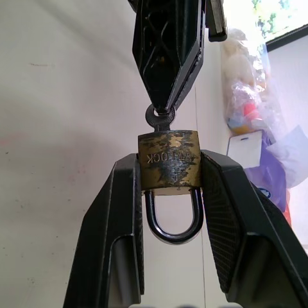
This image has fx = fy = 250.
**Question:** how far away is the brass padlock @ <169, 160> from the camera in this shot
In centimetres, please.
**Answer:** Around 9.1 centimetres.

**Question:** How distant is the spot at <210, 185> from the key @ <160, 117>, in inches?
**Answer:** About 1.5 inches.

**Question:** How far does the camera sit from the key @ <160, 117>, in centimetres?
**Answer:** Somewhere near 10.7 centimetres.

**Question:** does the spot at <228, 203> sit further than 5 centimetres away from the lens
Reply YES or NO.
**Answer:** YES

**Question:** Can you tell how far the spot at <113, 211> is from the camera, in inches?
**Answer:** That's 2.6 inches.

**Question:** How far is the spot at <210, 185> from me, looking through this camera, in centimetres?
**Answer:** About 8.4 centimetres from the camera.

